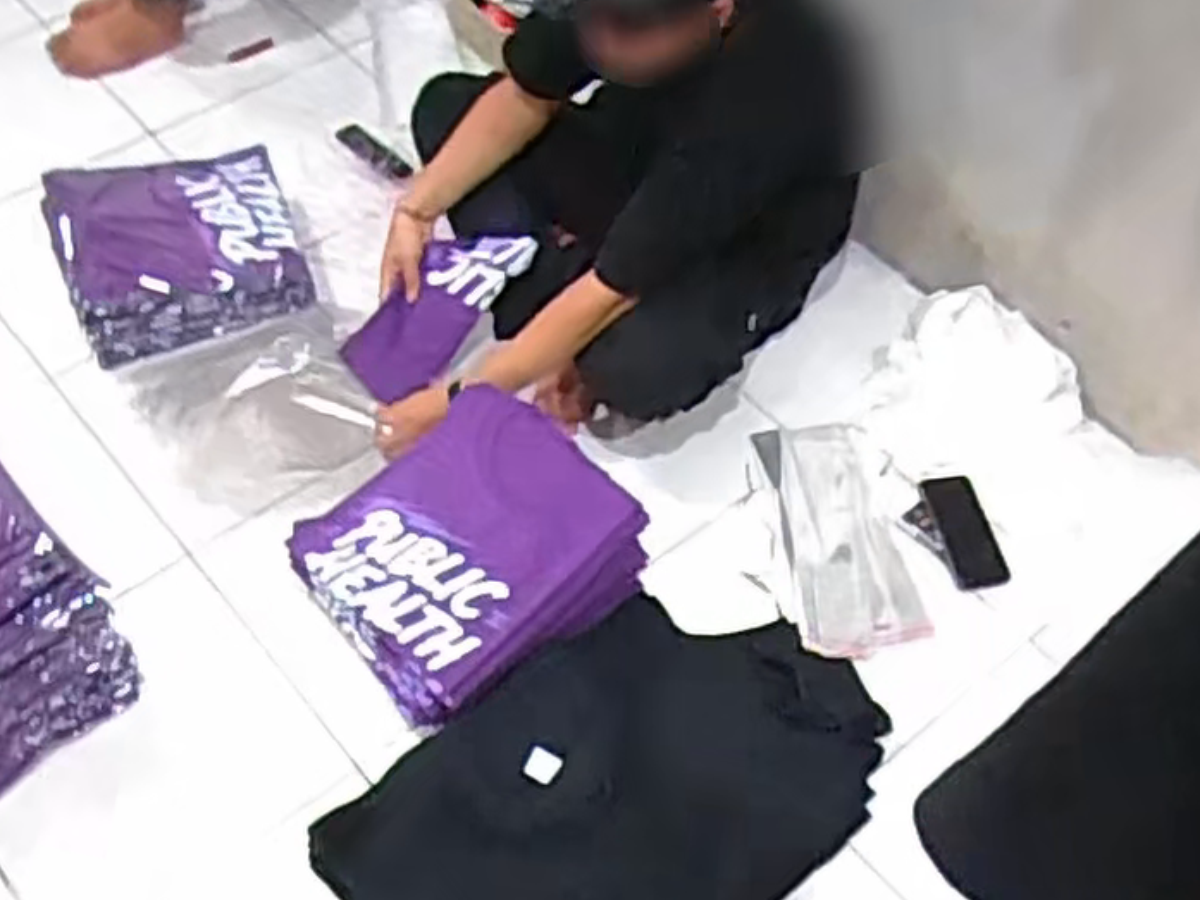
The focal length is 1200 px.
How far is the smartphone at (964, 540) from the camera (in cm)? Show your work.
Edges: (940, 477), (987, 588)
Physical size parallel to the image plane: about 16.6 cm
Size in pixels = sqrt((987 - 940)^2 + (588 - 477)^2) = 121 px
Depth = focal length * physical size / size in pixels = 1200 * 16.6 / 121 = 164.6 cm
